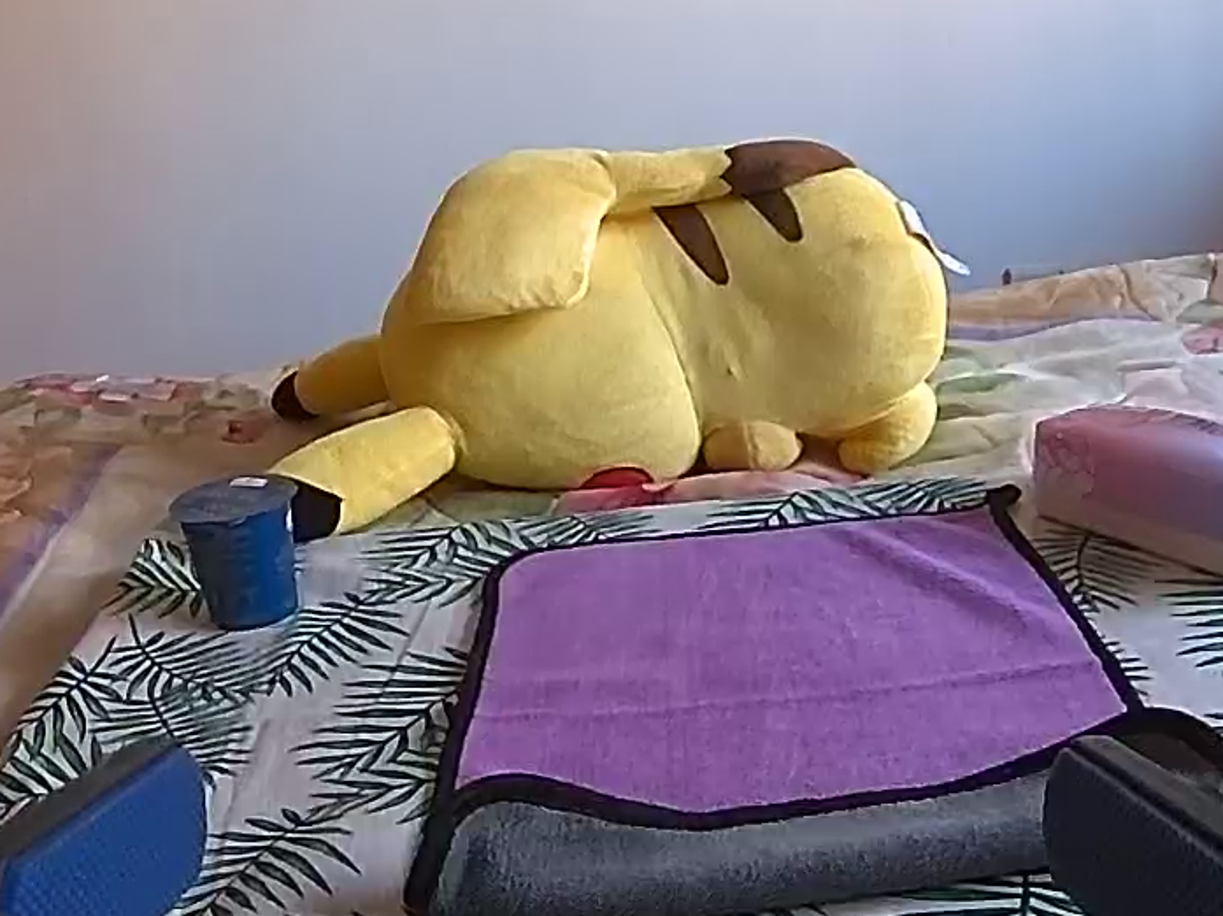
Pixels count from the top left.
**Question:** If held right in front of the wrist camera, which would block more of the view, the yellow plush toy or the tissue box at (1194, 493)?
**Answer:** the yellow plush toy

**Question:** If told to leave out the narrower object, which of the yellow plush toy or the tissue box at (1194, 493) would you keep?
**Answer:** the yellow plush toy

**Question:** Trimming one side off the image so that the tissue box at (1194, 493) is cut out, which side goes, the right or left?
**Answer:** right

